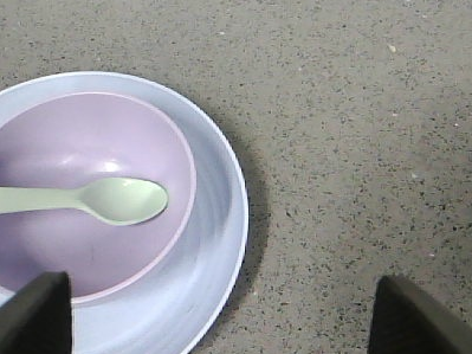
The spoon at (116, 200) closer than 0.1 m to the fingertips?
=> No
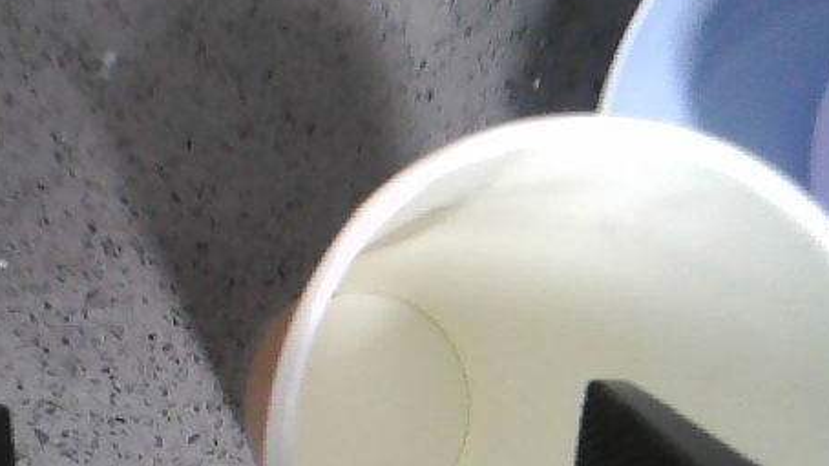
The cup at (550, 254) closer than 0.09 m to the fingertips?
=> Yes
